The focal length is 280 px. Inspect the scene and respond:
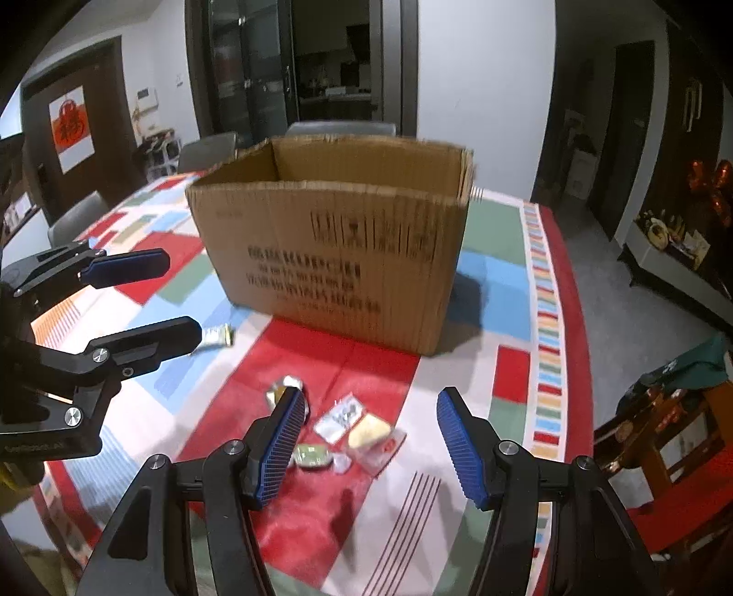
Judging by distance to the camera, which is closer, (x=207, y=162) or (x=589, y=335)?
(x=207, y=162)

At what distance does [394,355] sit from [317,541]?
17.1 centimetres

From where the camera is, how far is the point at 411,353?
25.4 cm

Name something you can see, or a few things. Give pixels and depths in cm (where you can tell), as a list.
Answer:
- green candy (313, 456): 18.3 cm
- white wrapped bar (218, 336): 26.0 cm
- clear sachet (340, 418)
- patchwork tablecloth (500, 284): 31.7 cm
- pale yellow packet (369, 432): 19.6 cm

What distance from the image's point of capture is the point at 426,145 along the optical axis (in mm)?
238

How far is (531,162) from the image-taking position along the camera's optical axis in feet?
3.286

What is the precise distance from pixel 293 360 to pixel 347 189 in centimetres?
16.3

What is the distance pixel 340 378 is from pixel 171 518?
0.196 m

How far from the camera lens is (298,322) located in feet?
0.905

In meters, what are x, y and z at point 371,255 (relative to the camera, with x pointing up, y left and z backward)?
(0.039, -0.001, -0.182)

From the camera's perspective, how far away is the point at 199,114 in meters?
1.342

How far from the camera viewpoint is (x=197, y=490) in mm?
58

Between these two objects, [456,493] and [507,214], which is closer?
[456,493]

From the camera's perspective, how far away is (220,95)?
4.274ft

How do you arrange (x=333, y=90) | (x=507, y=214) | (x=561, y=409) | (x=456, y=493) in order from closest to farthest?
(x=456, y=493) < (x=561, y=409) < (x=507, y=214) < (x=333, y=90)

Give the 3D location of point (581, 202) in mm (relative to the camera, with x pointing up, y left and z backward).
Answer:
(1314, -2438, -2407)

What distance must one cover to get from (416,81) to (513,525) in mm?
1418

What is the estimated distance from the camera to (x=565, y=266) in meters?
0.342
